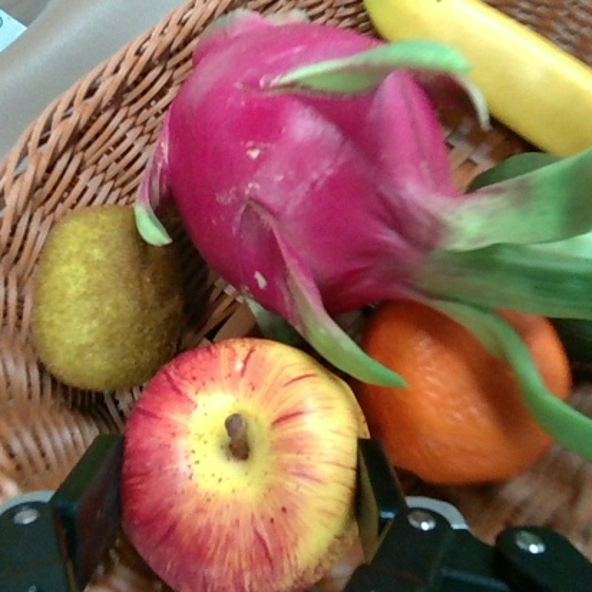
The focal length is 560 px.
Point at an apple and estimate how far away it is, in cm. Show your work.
Position in the image: (238, 485)
Edges: (124, 461), (355, 483)
Span in pixels = √((355 - 124)² + (483 - 461)²) = 232 px
True span ≈ 6.1 cm
Distance = focal length · true span / span in pixels = 560 · 6.1 / 232 = 14.7 cm
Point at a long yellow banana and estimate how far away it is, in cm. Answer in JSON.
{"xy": [545, 93], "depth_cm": 23.8}
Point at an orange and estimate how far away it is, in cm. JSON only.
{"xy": [459, 427], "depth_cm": 16.5}
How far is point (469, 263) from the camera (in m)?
0.152
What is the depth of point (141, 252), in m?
0.193
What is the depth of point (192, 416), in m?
0.148
